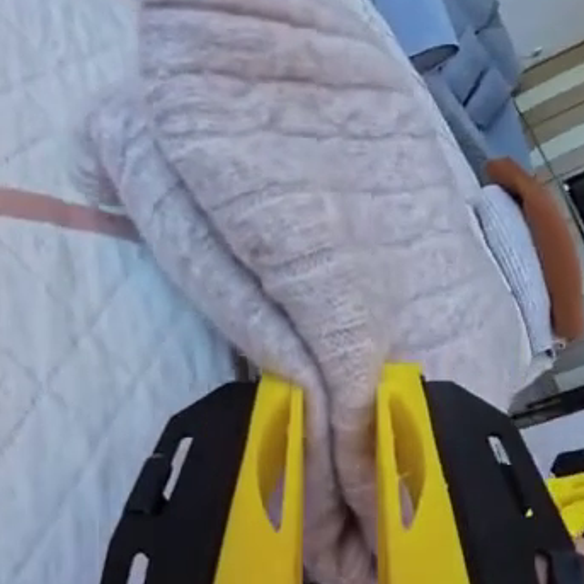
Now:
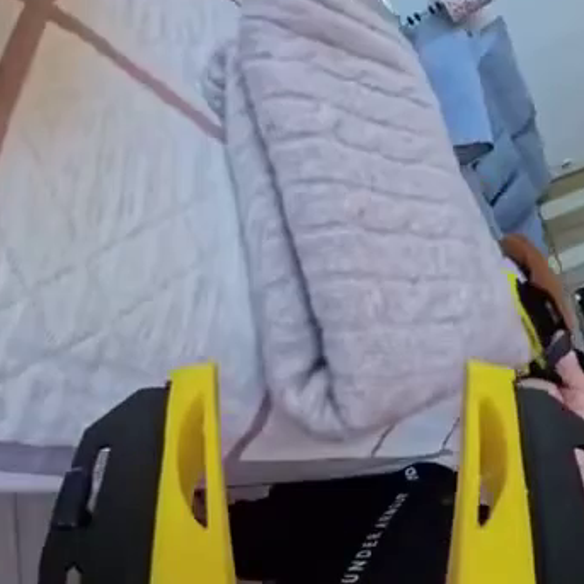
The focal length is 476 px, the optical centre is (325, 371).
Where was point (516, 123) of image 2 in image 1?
[479, 18]
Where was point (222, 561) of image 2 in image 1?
moved
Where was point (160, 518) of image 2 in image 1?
moved
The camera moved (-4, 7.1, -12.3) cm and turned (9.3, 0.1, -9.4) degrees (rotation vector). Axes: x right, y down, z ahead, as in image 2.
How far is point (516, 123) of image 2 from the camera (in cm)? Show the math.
Match in image 1: (479, 18)
Lens distortion: too large to triangulate
Estimated depth ≈ 287.9 cm
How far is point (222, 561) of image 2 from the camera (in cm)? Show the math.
Match in image 1: it moved, so can't triangulate
Estimated depth ≈ 7.3 cm
